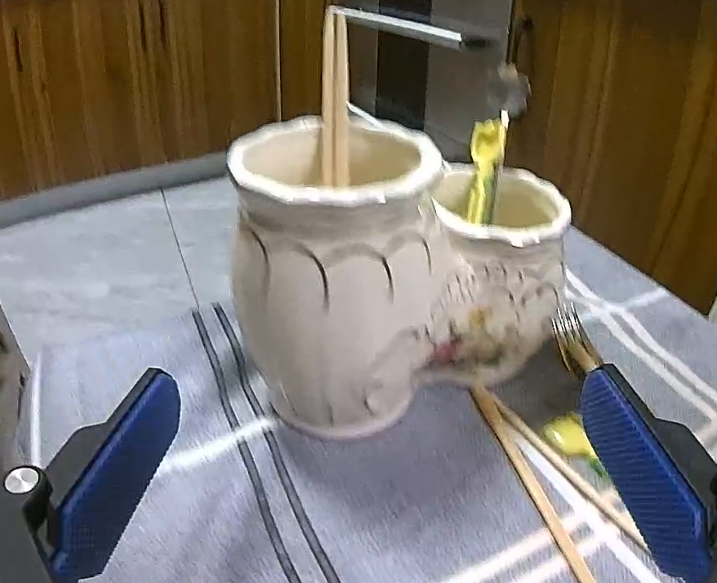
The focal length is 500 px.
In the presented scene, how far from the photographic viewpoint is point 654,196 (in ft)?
1.608

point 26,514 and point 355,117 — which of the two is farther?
point 355,117

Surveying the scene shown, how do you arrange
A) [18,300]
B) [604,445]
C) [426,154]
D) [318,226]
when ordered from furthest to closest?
[18,300] → [426,154] → [318,226] → [604,445]

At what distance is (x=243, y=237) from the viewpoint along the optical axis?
7.50 inches

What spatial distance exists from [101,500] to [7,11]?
1.575m

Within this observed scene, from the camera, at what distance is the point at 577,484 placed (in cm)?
21.3

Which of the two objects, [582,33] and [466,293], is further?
[582,33]

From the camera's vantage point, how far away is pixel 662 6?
0.392 m

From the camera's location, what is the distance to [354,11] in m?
0.926

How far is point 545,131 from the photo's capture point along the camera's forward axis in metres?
0.618

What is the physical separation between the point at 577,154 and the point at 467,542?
1.739 ft

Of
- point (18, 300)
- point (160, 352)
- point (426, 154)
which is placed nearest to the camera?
point (426, 154)

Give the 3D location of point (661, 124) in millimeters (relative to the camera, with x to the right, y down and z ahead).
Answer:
(329, -174, 452)

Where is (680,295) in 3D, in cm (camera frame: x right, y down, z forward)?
(36.7, 1.4, 49.1)

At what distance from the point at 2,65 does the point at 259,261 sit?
59.08 inches

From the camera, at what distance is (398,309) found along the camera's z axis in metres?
0.190

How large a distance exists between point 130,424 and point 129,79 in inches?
60.76

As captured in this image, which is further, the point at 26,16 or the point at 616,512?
the point at 26,16

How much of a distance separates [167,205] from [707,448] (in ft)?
5.129

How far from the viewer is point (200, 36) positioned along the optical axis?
134.7 cm

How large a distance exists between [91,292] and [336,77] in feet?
3.767

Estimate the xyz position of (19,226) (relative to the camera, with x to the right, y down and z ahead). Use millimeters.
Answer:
(-1130, -182, 1385)

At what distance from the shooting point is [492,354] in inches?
9.67
